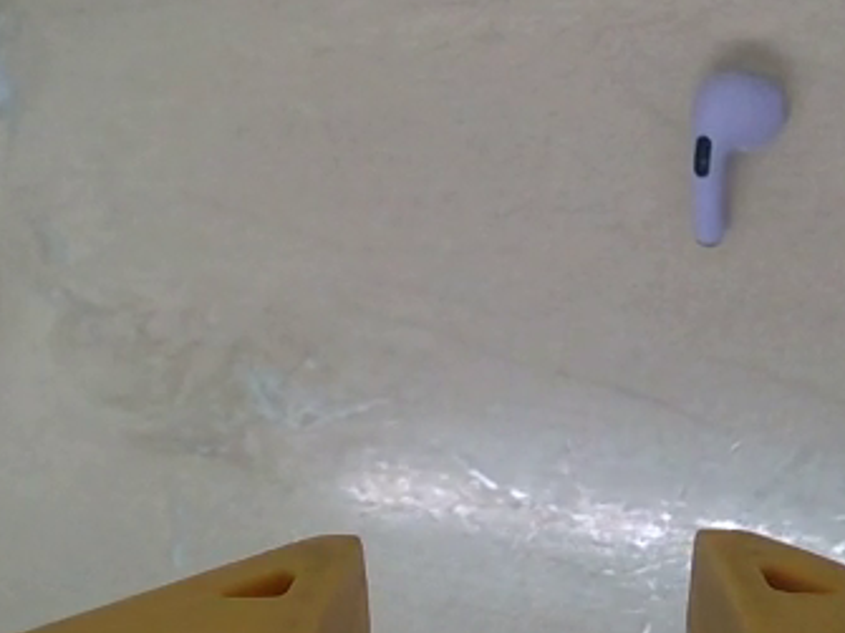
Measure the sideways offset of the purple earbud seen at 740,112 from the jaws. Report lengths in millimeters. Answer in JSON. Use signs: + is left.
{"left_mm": -36}
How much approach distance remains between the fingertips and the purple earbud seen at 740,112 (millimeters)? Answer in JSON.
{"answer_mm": 99}
